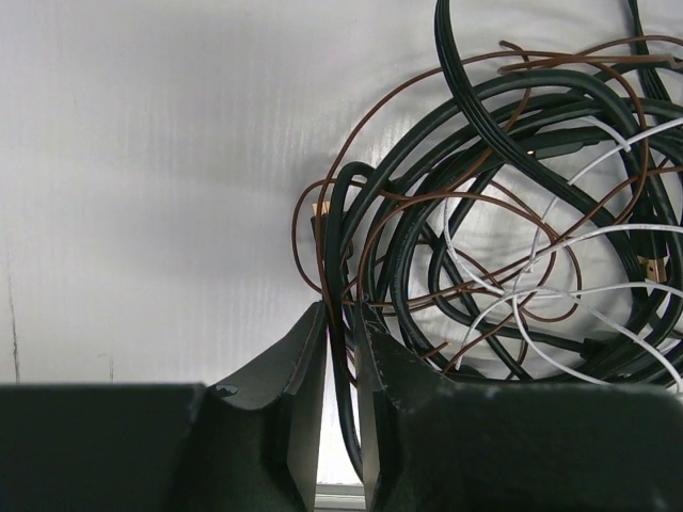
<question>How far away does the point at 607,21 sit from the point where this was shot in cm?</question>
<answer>16.6</answer>
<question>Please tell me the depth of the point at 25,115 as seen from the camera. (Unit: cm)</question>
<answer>16.3</answer>
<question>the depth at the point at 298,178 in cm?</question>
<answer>17.7</answer>
